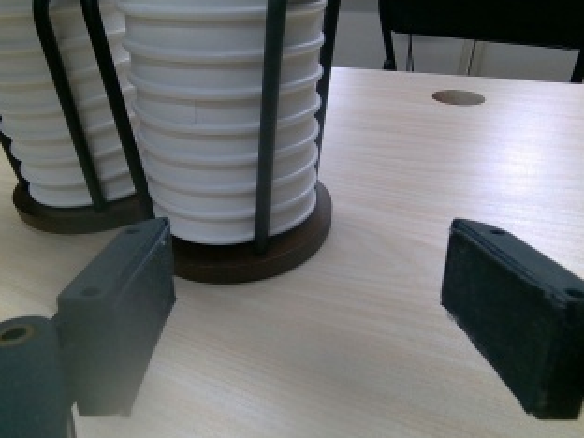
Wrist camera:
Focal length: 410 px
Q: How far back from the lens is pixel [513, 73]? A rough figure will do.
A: 140 cm
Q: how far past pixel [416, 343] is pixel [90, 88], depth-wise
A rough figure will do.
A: 4 cm
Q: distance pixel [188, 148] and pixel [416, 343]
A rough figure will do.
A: 12 cm
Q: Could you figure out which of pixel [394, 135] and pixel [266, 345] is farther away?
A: pixel [394, 135]
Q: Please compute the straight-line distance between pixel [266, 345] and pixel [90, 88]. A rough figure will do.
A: 15 cm
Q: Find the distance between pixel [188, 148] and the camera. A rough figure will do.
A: 17 cm
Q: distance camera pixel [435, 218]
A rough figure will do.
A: 24 cm
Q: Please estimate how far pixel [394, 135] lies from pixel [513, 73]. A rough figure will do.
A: 132 cm
